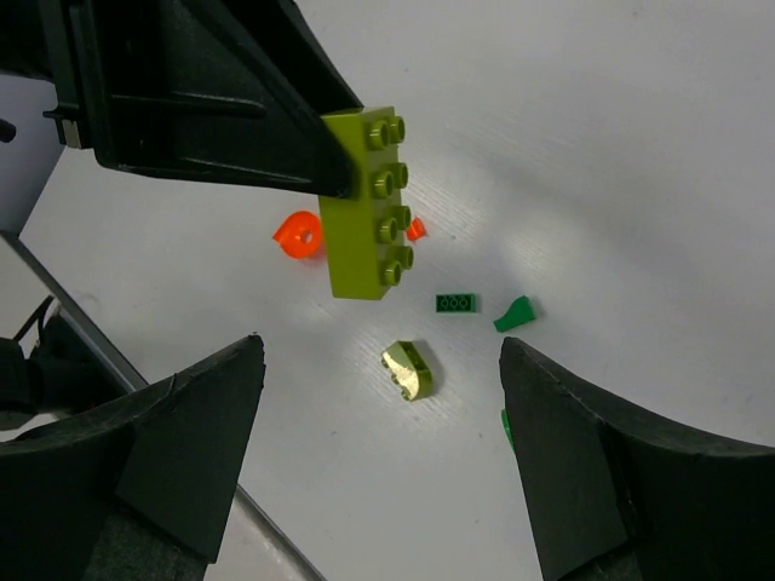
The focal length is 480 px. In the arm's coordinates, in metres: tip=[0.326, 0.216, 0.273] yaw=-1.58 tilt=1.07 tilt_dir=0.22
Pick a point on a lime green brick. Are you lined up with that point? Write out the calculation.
Lime green brick: at (365, 224)
Spot straight below the gripper: (516, 356)
Gap right in the image ≈ -0.006 m
Gap up in the image ≈ 0.040 m
Image right, in the arm's axes = (cos(yaw), sin(yaw)) = (cos(-1.58), sin(-1.58)) = (-0.009, -1.000)
Image up, in the arm's axes = (-sin(yaw), cos(yaw)) = (1.000, -0.009)
Move = gap right · image right + gap up · image up = -0.006 · (-0.009, -1.000) + 0.040 · (1.000, -0.009) = (0.040, 0.006) m
New position = tip + move = (0.326, 0.216) + (0.040, 0.006) = (0.366, 0.222) m
Length of the move = √(0.040² + 0.006²) = 0.040 m
Lined up (within 0.02 m)? 0.040 ≥ 0.02, so no
